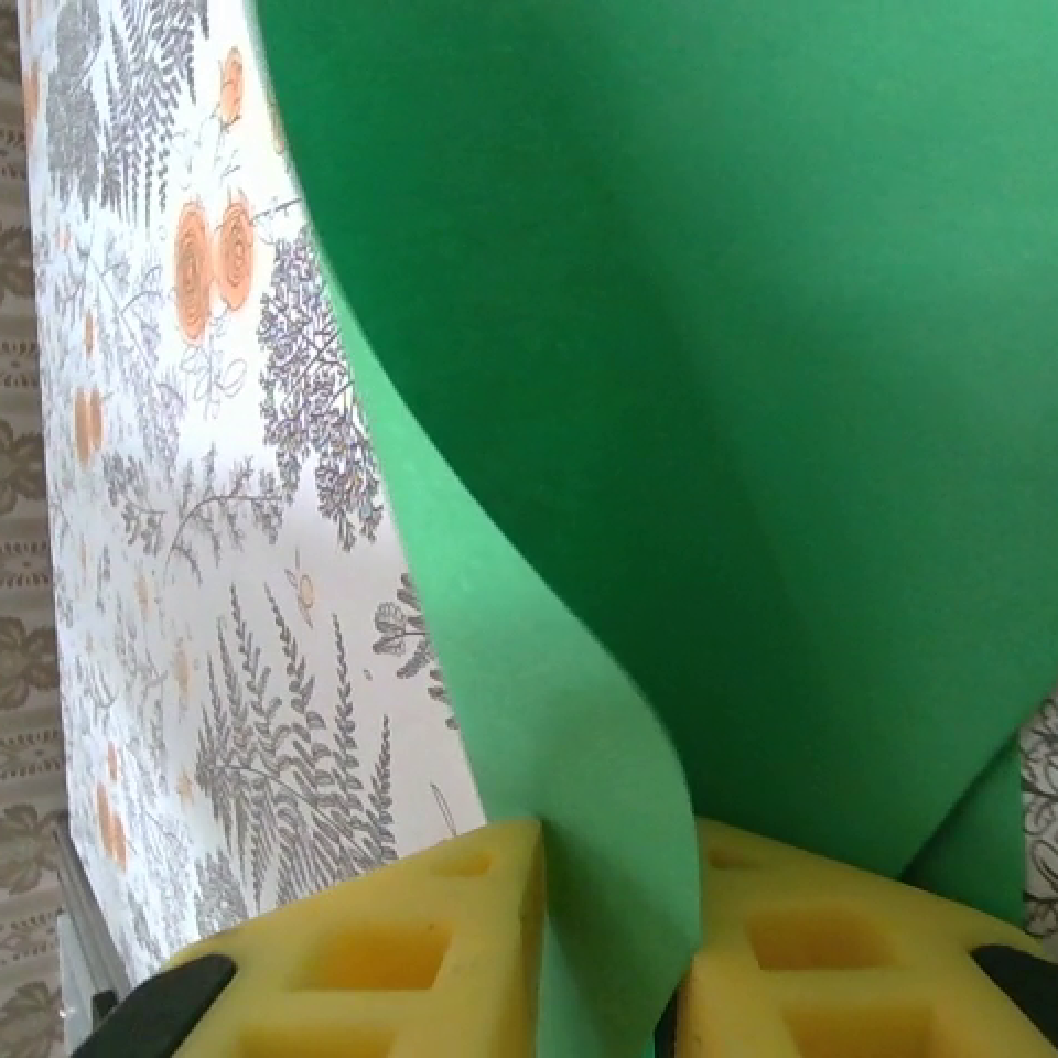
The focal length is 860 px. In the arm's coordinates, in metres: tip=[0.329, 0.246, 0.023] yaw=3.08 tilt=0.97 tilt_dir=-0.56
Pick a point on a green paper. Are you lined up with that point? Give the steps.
Green paper: at (836, 331)
Spot straight below the gripper: (678, 829)
Offset right in the image ≈ 0.025 m
Offset up in the image ≈ 0.053 m
Image right, in the arm's axes = (cos(yaw), sin(yaw)) = (cos(3.08), sin(3.08)) = (-0.998, 0.062)
Image up, in the arm's axes = (-sin(yaw), cos(yaw)) = (-0.062, -0.998)
Move = offset right × image right + offset up × image up = 0.025 × (-0.998, 0.062) + 0.053 × (-0.062, -0.998) = (-0.028, -0.051) m
Target = tip + move = (0.329, 0.246) + (-0.028, -0.051) = (0.301, 0.195) m
Length of the move = √((-0.028)² + (-0.051)²) = 0.058 m
Lined up (within 0.02 m)? 0.058 ≥ 0.02, so no
